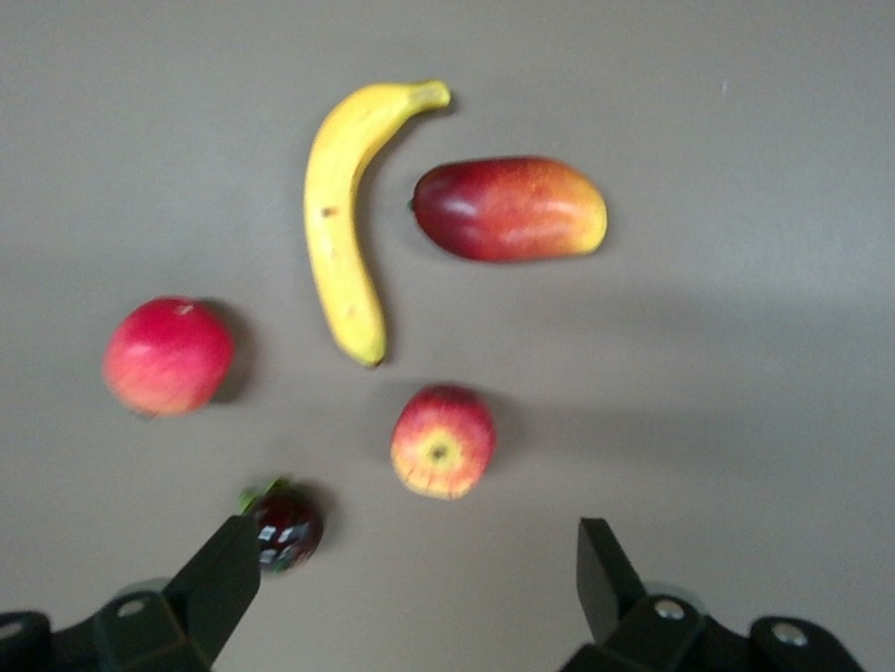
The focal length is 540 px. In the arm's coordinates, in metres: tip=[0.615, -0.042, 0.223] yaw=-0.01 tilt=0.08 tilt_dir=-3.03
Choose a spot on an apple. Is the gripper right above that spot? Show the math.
Apple: at (442, 437)
Where the gripper would land: (459, 411)
Offset right in the image ≈ -0.010 m
Offset up in the image ≈ -0.015 m
Image right, in the arm's axes = (cos(yaw), sin(yaw)) = (cos(-0.01), sin(-0.01)) = (1.000, -0.010)
Image up, in the arm's axes = (-sin(yaw), cos(yaw)) = (0.010, 1.000)
Move = offset right × image right + offset up × image up = -0.010 × (1.000, -0.010) + (-0.015) × (0.010, 1.000) = (-0.010, -0.015) m
New position = tip + move = (0.615, -0.042) + (-0.010, -0.015) = (0.605, -0.057) m
Length of the move = √((-0.010)² + (-0.015)²) = 0.018 m
Lined up (within 0.02 m)? 0.018 < 0.02, so yes
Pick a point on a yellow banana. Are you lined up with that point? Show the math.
Yellow banana: at (371, 115)
Where the gripper would land: (459, 411)
Offset right in the image ≈ -0.052 m
Offset up in the image ≈ 0.188 m
Image right, in the arm's axes = (cos(yaw), sin(yaw)) = (cos(-0.01), sin(-0.01)) = (1.000, -0.010)
Image up, in the arm's axes = (-sin(yaw), cos(yaw)) = (0.010, 1.000)
Move = offset right × image right + offset up × image up = -0.052 × (1.000, -0.010) + 0.188 × (0.010, 1.000) = (-0.050, 0.189) m
New position = tip + move = (0.615, -0.042) + (-0.050, 0.189) = (0.565, 0.147) m
Length of the move = √((-0.050)² + 0.189²) = 0.196 m
Lined up (within 0.02 m)? 0.196 ≥ 0.02, so no
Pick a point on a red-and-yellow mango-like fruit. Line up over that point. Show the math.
Red-and-yellow mango-like fruit: at (508, 209)
Where the gripper would land: (459, 411)
Offset right in the image ≈ 0.033 m
Offset up in the image ≈ 0.123 m
Image right, in the arm's axes = (cos(yaw), sin(yaw)) = (cos(-0.01), sin(-0.01)) = (1.000, -0.010)
Image up, in the arm's axes = (-sin(yaw), cos(yaw)) = (0.010, 1.000)
Move = offset right × image right + offset up × image up = 0.033 × (1.000, -0.010) + 0.123 × (0.010, 1.000) = (0.034, 0.123) m
New position = tip + move = (0.615, -0.042) + (0.034, 0.123) = (0.649, 0.081) m
Length of the move = √(0.034² + 0.123²) = 0.128 m
Lined up already (within 0.02 m)? 0.128 ≥ 0.02, so no
